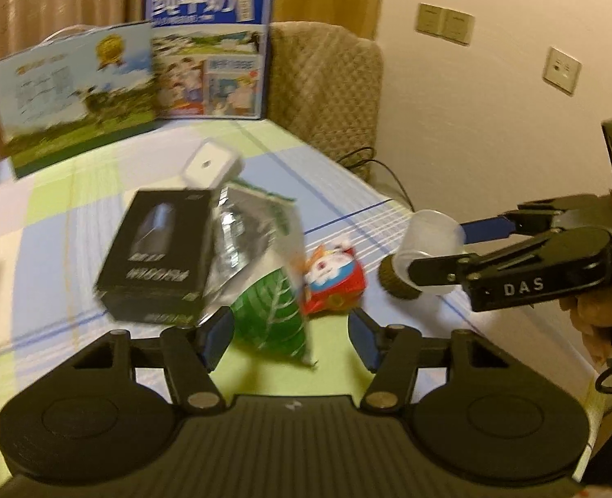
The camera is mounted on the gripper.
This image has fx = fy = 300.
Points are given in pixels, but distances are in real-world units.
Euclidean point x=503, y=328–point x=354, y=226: 19.7 centimetres
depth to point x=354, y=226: 33.6 centimetres
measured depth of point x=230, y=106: 50.8 centimetres
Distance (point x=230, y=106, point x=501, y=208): 70.1 centimetres
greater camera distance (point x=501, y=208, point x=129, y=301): point x=501, y=208
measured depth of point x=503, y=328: 25.0 centimetres
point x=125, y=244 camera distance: 20.8 centimetres
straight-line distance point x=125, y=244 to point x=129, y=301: 4.9 centimetres
